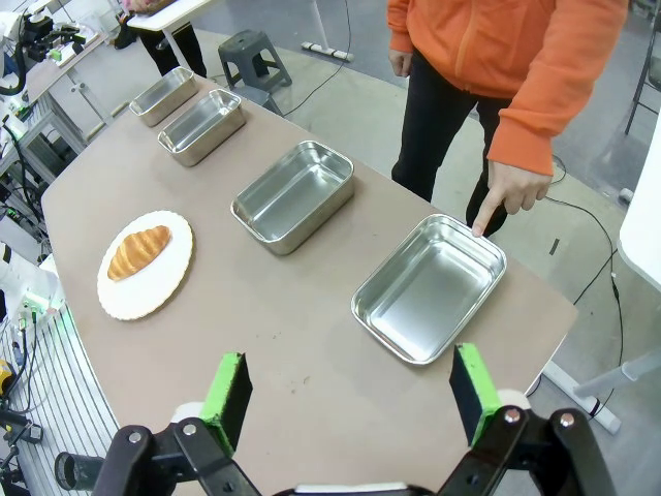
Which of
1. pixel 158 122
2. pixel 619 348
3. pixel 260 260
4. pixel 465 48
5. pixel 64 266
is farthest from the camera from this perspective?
pixel 619 348

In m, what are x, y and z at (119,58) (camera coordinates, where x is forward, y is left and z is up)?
(3.307, 2.379, 2.215)

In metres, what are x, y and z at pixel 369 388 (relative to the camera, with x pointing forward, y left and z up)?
(0.446, -0.048, -0.165)

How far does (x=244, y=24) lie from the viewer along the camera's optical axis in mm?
3092

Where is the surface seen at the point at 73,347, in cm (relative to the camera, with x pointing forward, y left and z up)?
(75.6, 64.0, -22.9)

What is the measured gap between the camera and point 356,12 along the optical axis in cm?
236.7

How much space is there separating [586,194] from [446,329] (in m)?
1.45

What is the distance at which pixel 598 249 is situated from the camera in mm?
1294

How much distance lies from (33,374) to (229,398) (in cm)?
104.2

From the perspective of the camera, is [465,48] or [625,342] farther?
[625,342]

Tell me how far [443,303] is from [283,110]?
2.03m

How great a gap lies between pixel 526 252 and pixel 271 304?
48.28 inches

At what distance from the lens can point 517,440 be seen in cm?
8.4

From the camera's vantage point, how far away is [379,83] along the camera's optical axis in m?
2.14

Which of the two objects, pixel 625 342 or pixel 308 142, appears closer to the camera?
pixel 308 142

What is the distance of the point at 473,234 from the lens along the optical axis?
1.485 feet

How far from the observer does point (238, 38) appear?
2076mm

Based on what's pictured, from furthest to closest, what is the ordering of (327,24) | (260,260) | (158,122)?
(327,24) → (158,122) → (260,260)

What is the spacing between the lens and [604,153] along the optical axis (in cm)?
149.4

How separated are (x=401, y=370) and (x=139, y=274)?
0.48 m

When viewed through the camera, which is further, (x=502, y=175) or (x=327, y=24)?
(x=327, y=24)

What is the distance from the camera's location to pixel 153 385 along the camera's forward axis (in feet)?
1.68

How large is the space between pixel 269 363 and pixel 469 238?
0.32m
